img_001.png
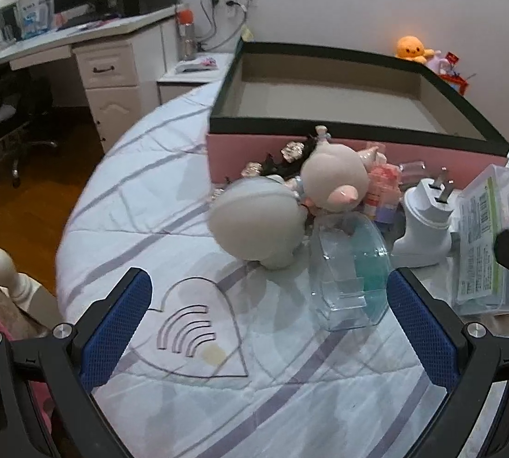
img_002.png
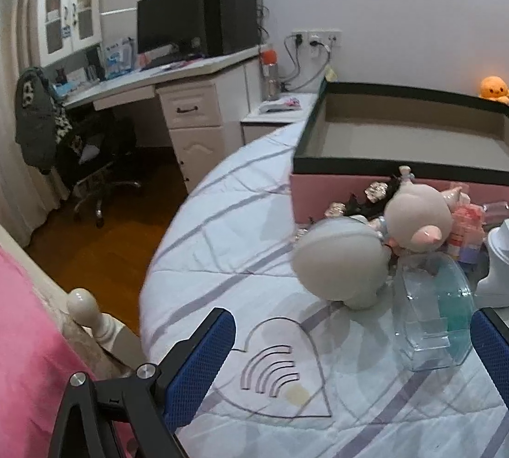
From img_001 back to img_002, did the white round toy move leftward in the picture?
No.
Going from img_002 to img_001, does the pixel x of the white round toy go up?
No.
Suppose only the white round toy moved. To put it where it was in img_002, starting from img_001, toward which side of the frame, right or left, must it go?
Right.
